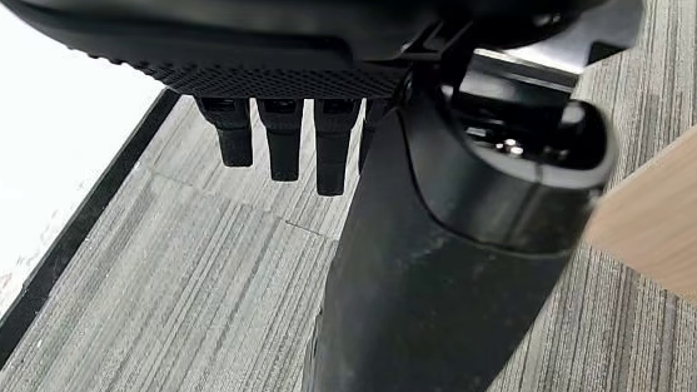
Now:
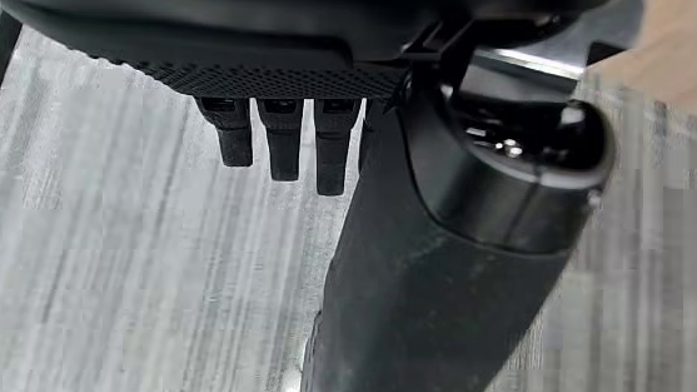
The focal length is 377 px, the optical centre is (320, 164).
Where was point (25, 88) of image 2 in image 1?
[134, 194]
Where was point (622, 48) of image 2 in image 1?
on the gripper
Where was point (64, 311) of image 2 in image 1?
out of view
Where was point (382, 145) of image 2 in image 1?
on the gripper
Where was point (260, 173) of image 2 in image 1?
hidden
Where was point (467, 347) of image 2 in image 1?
on the gripper
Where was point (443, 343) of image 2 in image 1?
on the gripper
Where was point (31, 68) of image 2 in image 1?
[144, 178]
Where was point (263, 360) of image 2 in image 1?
out of view
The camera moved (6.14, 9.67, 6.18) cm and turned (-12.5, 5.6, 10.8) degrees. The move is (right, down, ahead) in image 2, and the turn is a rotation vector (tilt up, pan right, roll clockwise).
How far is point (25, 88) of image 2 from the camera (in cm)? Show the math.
Match in image 1: (134, 194)
Lens distortion: small
Without the rotation = (134, 194) rotated by (12.5, -5.6, -10.8) degrees = (88, 151)
Disparity in x = 88 - 25 = 63 px
Pixels from centre = 88 - 320 = -232 px
Depth = (focal length * move right - pixels from centre * move ahead) / disparity = (377 * 6.14 - (-232) * 6.18) / 63 = (2314.78 - (-1433.76)) / 63 = 3748.54 / 63 = 59.5 cm
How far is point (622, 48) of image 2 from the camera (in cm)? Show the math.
Match in image 1: it moves with the camera, so can't triangulate
Depth ~ 5.8 cm
